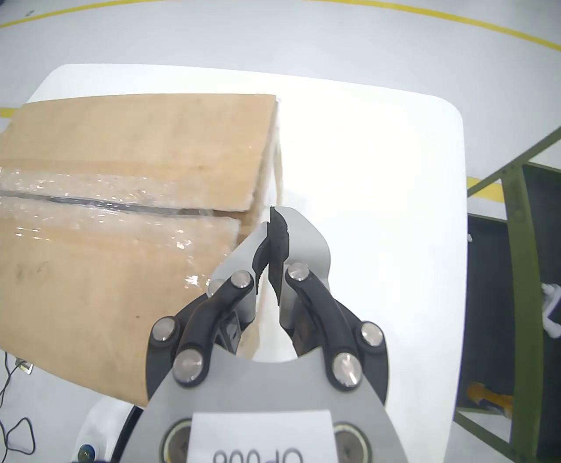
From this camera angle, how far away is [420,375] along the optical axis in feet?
0.780

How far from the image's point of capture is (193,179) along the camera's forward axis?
0.510 ft

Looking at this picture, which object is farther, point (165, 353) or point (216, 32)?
point (216, 32)

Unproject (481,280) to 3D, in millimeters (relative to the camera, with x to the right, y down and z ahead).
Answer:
(736, 193, 685)

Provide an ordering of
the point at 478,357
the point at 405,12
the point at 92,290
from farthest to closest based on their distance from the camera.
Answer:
the point at 405,12
the point at 478,357
the point at 92,290

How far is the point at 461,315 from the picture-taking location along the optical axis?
9.92 inches

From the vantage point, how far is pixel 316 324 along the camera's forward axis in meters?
0.071

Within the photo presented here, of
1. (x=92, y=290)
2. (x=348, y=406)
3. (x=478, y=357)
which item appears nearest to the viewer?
(x=348, y=406)

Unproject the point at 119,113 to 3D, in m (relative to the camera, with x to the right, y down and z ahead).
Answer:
(-0.144, -0.105, 0.192)

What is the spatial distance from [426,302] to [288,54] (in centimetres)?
159.8

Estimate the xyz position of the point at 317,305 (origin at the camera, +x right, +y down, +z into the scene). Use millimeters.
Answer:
(16, 28, 74)

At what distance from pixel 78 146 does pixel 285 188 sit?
24.5 cm

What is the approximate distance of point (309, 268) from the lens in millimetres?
95

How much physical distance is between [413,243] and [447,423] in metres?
0.218

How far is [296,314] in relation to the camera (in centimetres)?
8.7

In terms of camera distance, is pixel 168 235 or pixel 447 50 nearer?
pixel 168 235

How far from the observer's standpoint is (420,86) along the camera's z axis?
3.739 ft

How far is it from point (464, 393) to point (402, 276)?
2.360 feet

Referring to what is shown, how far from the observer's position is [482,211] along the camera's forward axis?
2.865ft

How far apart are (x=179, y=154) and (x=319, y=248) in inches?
5.31

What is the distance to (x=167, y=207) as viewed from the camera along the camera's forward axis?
0.151 m

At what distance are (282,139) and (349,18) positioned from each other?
175.1 cm

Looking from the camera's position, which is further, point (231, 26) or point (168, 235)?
point (231, 26)
